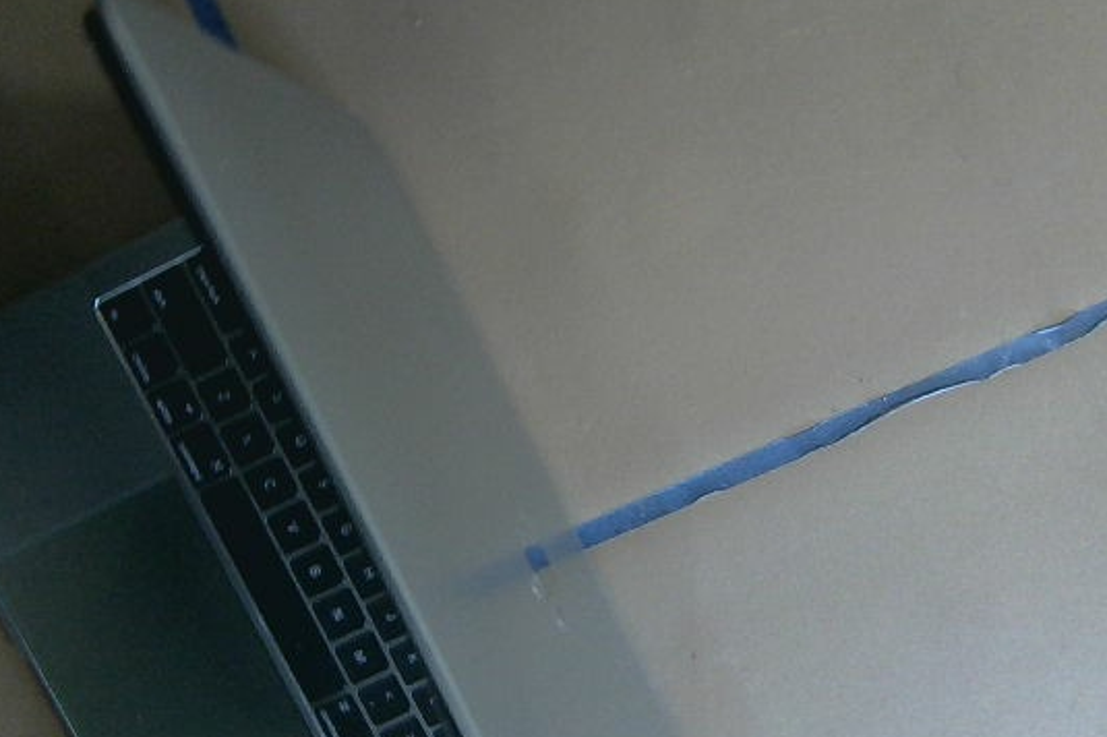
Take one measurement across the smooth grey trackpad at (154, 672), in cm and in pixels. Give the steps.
Actual size ≈ 8.7 cm
Endpoints: (66, 721), (249, 621)
Size in pixels = √((249 − 66)² + (721 − 621)²) = 209 px
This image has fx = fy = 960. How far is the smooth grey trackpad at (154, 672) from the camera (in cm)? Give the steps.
Distance = focal length × actual size / size in pixels = 960 × 8.7 / 209 = 40.0 cm
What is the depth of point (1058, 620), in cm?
36.7
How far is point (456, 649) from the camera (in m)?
0.179
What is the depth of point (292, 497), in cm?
36.7
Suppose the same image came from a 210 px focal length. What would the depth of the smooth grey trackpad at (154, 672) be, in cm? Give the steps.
Distance = focal length × actual size / size in pixels = 210 × 8.7 / 209 = 8.7 cm
